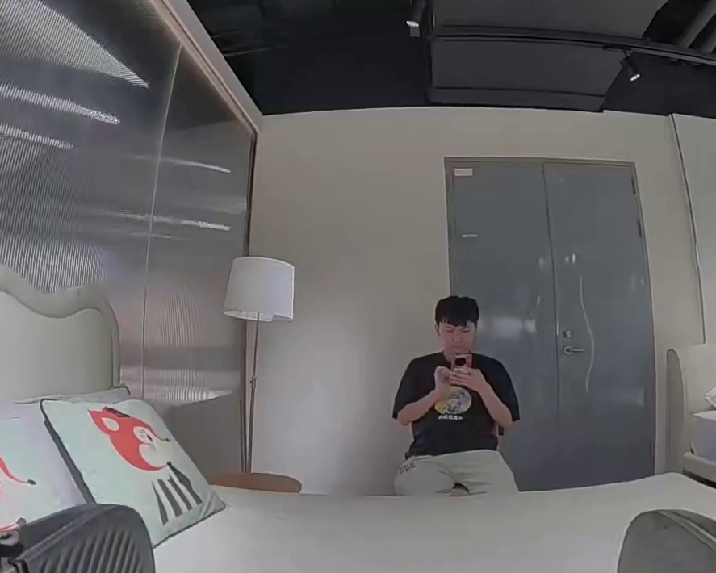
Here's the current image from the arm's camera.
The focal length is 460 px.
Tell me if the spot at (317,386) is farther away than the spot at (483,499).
Yes

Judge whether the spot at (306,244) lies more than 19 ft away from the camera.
No

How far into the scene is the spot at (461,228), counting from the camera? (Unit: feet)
10.1 ft

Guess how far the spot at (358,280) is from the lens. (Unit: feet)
10.1 ft

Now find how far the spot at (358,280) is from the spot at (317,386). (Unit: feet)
2.5 ft

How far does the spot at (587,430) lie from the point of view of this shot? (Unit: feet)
9.0 ft

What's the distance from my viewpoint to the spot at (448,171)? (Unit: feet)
10.3 ft

